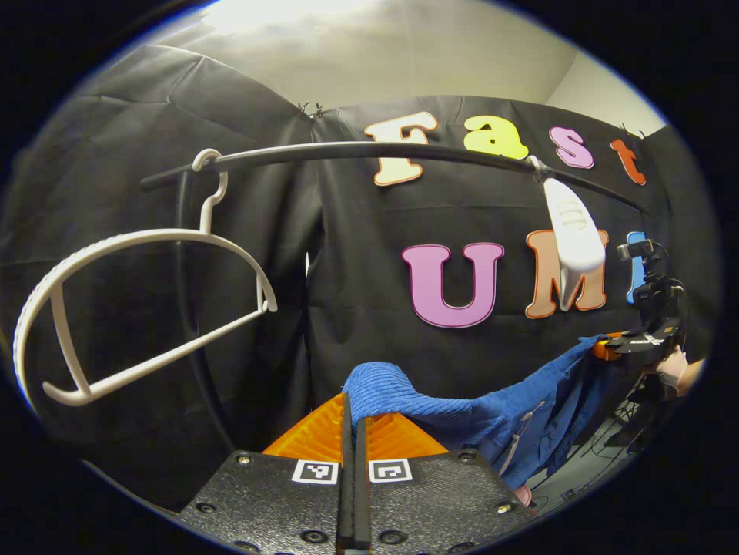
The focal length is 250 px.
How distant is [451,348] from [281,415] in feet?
1.896

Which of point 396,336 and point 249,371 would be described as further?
point 396,336

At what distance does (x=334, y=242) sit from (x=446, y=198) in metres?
0.397

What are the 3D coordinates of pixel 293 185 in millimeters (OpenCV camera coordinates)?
(-242, -340, 720)

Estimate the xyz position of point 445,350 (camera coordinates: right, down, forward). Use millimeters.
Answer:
(232, 248, 691)

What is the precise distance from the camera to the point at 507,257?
635 mm

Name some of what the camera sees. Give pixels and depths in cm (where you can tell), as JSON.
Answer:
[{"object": "black rail", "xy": [354, 150], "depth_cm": 18.4}, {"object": "black cloth wall", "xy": [354, 254], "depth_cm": 79.4}, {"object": "blue knit garment", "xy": [477, 408]}]

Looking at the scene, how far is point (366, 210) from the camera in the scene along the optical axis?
2.565ft

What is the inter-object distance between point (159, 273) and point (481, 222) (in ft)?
2.636

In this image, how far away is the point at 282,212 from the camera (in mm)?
664

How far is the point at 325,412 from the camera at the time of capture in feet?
0.363

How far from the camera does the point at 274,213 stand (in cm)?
63.0

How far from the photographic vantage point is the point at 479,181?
652 mm

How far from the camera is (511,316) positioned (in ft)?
2.080

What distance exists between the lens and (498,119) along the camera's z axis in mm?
609

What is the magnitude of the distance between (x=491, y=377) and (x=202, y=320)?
801 mm

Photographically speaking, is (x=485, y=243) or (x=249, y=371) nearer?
(x=249, y=371)

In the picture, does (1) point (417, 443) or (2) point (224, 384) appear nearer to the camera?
(1) point (417, 443)
